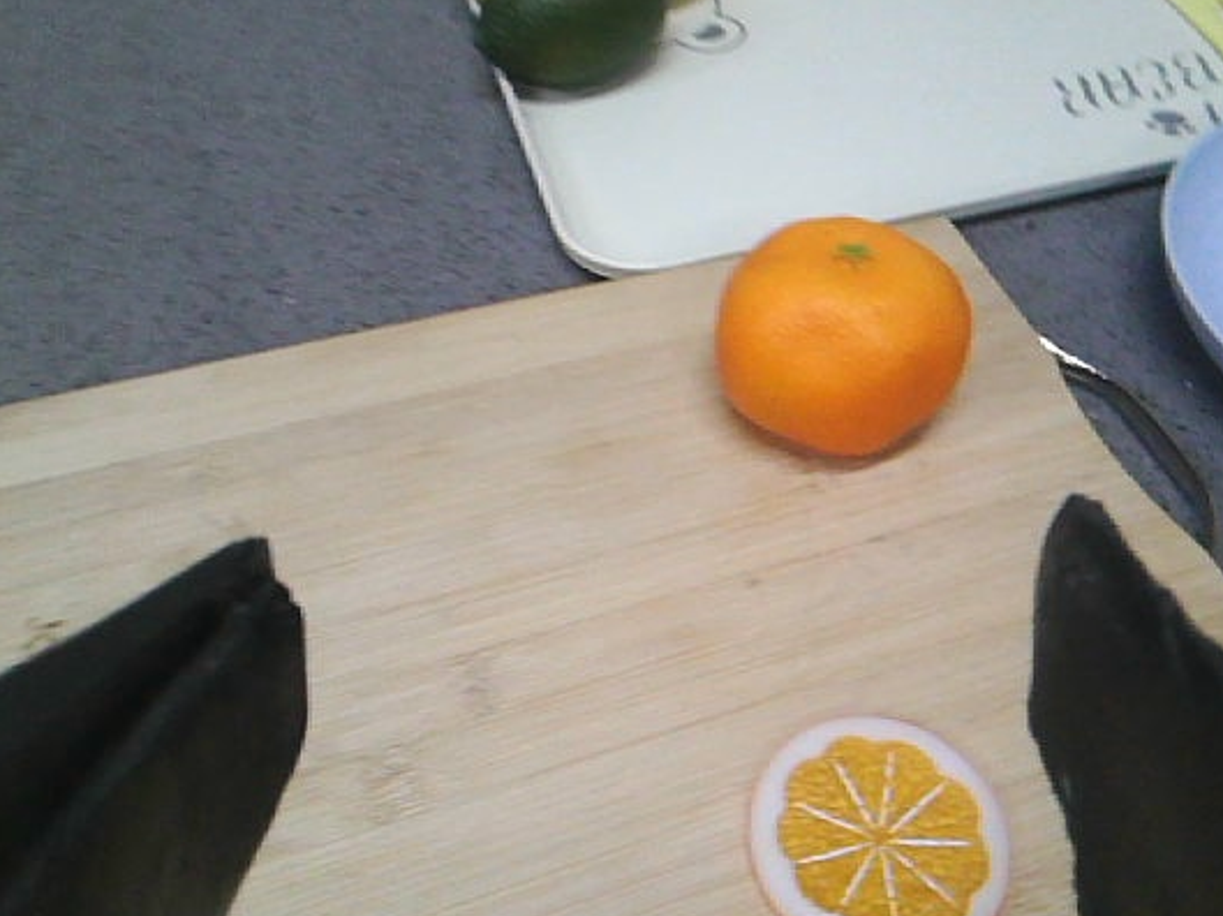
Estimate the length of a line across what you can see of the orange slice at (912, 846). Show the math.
True size ≈ 5.8 cm
Edge pixels: (750, 846), (1006, 846)
Apparent size = 1006 − 750 = 256 px
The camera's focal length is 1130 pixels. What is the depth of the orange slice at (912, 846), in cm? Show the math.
Distance = focal length × true size ÷ apparent size = 1130 × 5.8 ÷ 256 = 25.6 cm
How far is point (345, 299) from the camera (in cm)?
40.5
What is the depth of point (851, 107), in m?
0.49
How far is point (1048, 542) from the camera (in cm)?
11.1
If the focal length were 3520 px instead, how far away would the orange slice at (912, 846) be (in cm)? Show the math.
Distance = focal length × true size ÷ apparent size = 3520 × 5.8 ÷ 256 = 79.8 cm
